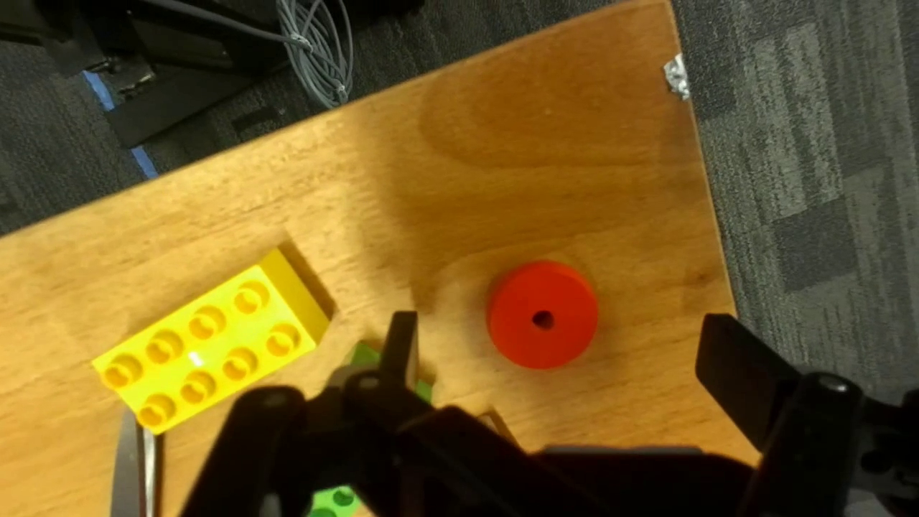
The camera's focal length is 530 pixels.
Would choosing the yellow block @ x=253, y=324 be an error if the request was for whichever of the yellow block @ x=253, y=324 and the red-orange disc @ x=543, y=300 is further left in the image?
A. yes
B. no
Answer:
B
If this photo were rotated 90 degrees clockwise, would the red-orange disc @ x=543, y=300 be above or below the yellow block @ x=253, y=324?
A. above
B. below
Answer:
B
